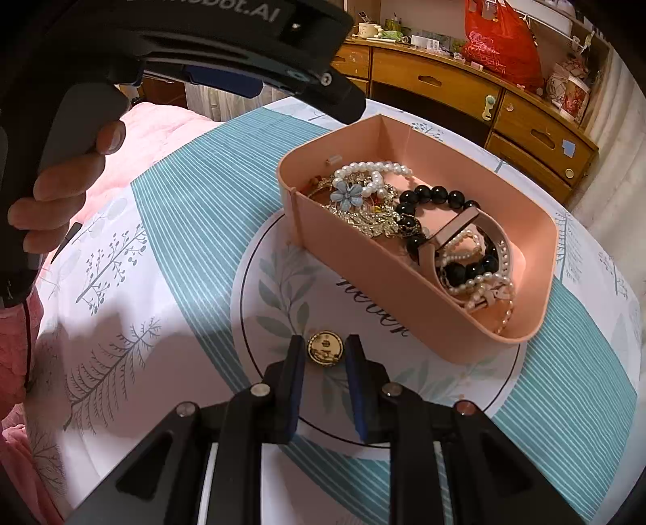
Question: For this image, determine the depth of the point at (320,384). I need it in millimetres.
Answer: About 119mm.

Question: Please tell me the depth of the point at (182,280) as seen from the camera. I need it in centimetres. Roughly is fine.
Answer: About 15cm.

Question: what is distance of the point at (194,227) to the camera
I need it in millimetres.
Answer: About 182mm.

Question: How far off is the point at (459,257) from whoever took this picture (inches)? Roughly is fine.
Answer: About 6in.

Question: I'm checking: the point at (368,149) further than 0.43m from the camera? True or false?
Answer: False.

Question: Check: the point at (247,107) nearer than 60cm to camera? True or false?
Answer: False.

